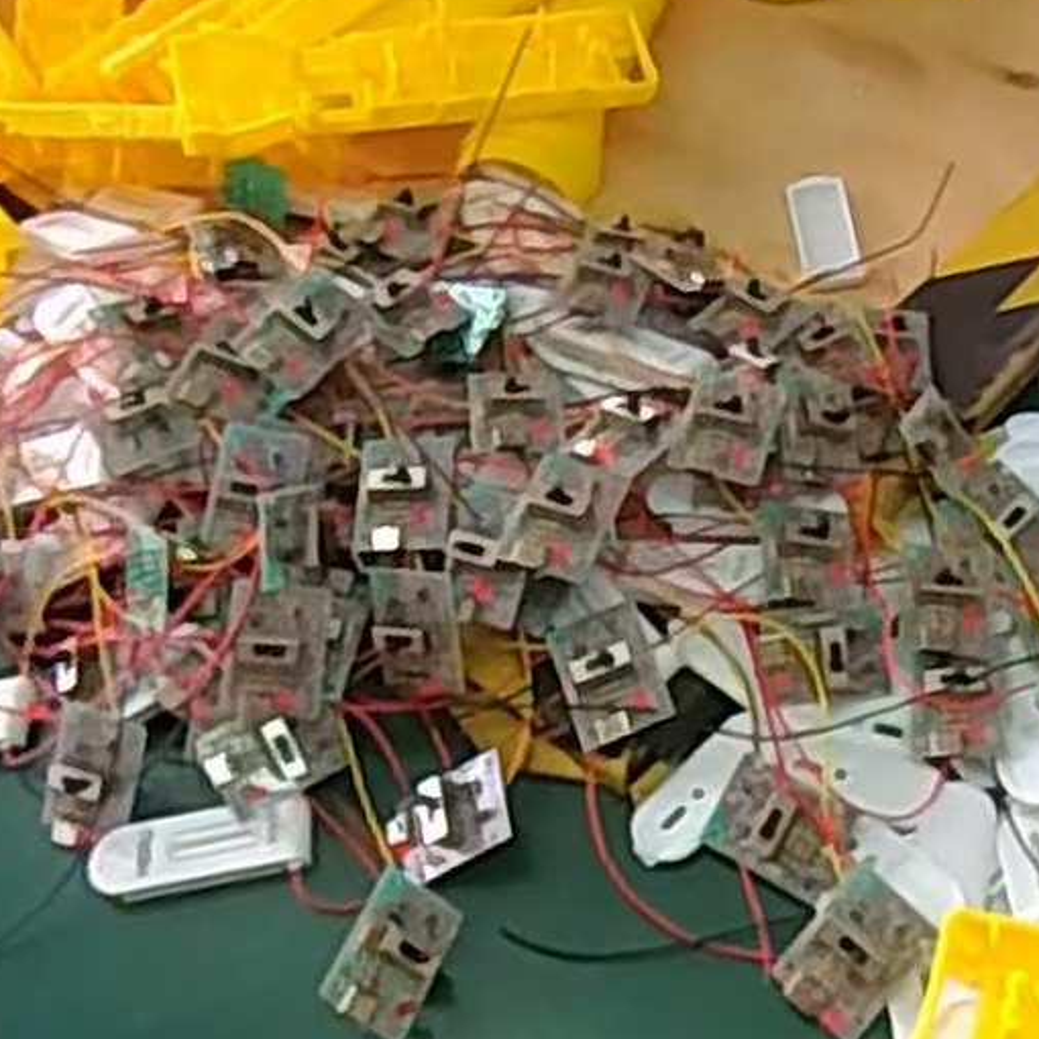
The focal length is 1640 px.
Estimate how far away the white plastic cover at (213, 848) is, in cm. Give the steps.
Endpoints: (85, 872), (313, 829)
Actual span ≈ 6.3 cm
Span in pixels = √((313 - 85)² + (872 - 829)²) = 232 px
Distance = focal length × actual span / span in pixels = 1640 × 6.3 / 232 = 44.5 cm
